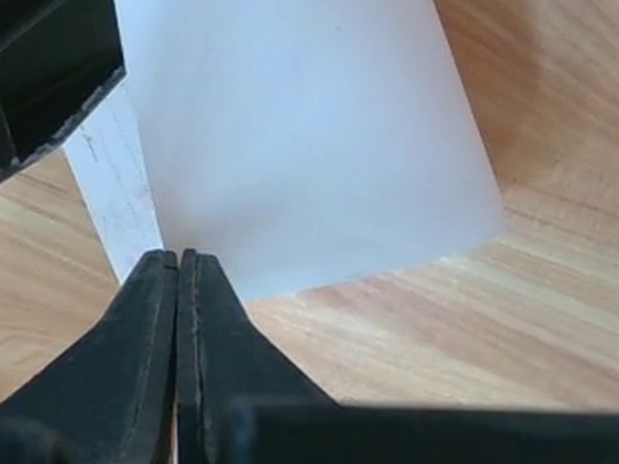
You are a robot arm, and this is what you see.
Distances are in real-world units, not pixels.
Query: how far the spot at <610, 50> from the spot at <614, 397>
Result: 7.9 cm
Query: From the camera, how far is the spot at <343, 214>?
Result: 15.7 cm
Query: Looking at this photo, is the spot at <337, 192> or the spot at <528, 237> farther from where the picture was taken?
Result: the spot at <528, 237>
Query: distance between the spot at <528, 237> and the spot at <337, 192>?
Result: 6.8 cm
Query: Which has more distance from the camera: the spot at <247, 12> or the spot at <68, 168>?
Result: the spot at <68, 168>
